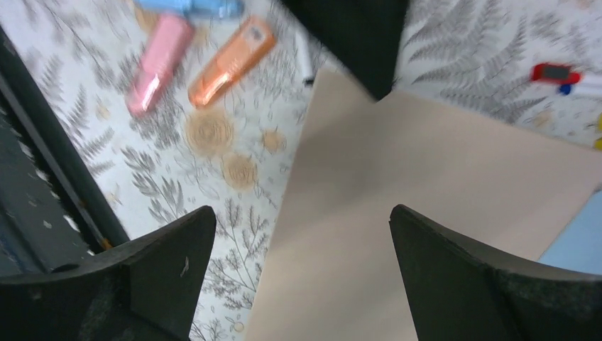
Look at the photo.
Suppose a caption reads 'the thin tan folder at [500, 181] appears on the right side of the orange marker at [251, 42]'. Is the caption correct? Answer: Yes
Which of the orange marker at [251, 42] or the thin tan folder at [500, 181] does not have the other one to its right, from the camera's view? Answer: The thin tan folder
